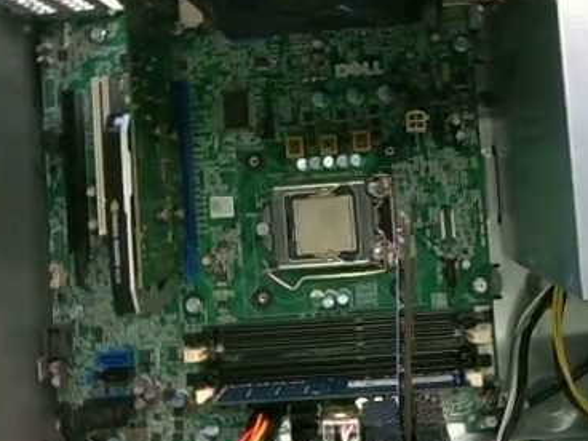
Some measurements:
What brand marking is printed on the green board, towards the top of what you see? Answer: The board has the word DELL printed on it in pale letters.
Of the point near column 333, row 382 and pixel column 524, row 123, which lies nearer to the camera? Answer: pixel column 524, row 123
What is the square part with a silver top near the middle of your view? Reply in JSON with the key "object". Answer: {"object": "computer processor (CPU)"}
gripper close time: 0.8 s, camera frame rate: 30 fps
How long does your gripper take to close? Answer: My gripper takes 0.8 s to close.
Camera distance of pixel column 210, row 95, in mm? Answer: 355 mm
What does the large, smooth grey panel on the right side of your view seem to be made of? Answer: Sheet metal
